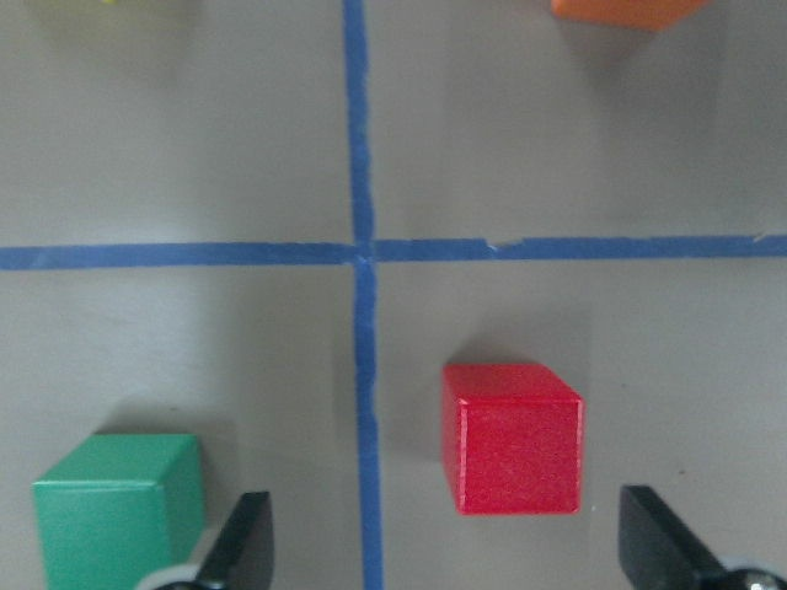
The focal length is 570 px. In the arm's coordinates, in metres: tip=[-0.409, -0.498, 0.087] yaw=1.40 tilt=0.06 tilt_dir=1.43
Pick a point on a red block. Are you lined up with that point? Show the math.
Red block: pixel (512, 418)
Where the gripper would land: (411, 396)
Offset right in the image ≈ 0.035 m
Offset up in the image ≈ 0.004 m
Image right, in the arm's axes = (cos(yaw), sin(yaw)) = (cos(1.40), sin(1.40)) = (0.170, 0.985)
Image up, in the arm's axes = (-sin(yaw), cos(yaw)) = (-0.985, 0.170)
Move = offset right × image right + offset up × image up = 0.035 × (0.170, 0.985) + 0.004 × (-0.985, 0.170) = (0.002, 0.035) m
Target = tip + move = (-0.409, -0.498) + (0.002, 0.035) = (-0.407, -0.463) m
Length of the move = √(0.002² + 0.035²) = 0.035 m
Lined up (within 0.02 m)? 0.035 ≥ 0.02, so no
